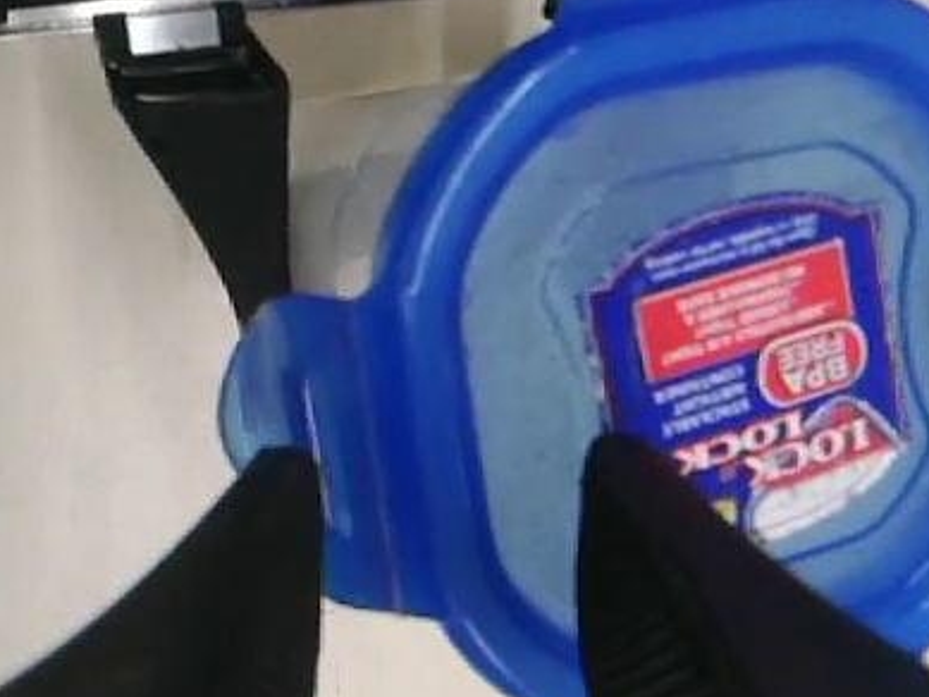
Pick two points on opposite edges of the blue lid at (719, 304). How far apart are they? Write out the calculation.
Physical size ~ 8.8 cm
Edges: (477, 666), (919, 8)
Size in pixels = sqrt((919 - 477)**2 + (666 - 8)**2) = 793 px
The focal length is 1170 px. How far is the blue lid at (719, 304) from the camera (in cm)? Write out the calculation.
Depth = focal length * physical size / size in pixels = 1170 * 8.8 / 793 = 13.0 cm
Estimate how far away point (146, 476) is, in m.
0.282
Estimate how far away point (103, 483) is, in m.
0.279
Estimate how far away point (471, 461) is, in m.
0.126
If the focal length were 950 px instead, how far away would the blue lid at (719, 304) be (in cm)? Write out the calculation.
Depth = focal length * physical size / size in pixels = 950 * 8.8 / 793 = 10.5 cm
